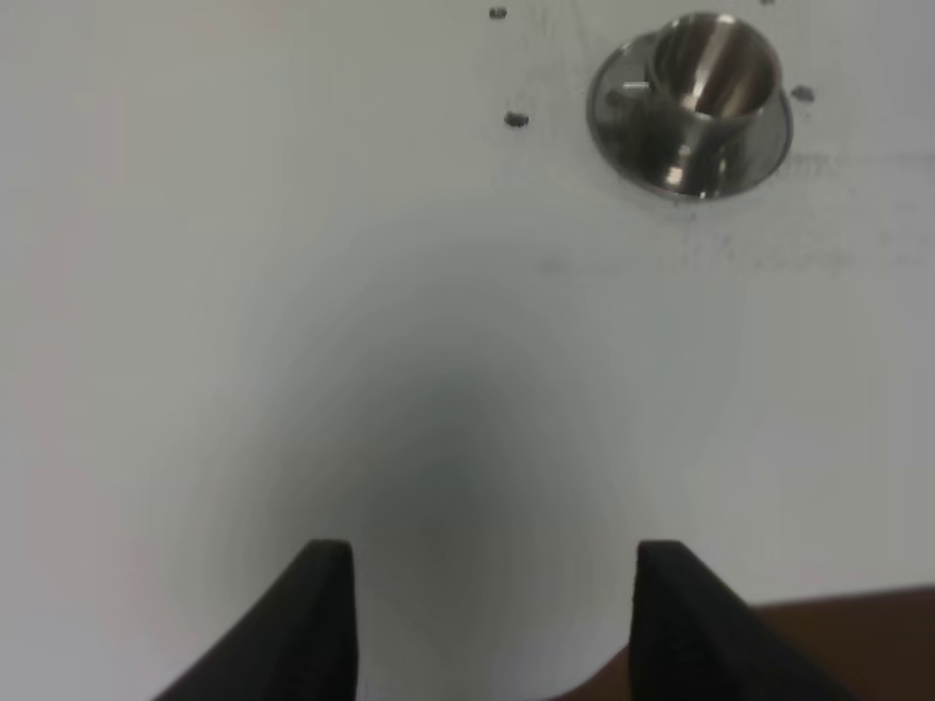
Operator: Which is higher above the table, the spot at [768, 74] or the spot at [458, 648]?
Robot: The spot at [768, 74].
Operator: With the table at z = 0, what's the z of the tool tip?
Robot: 8.1 in.
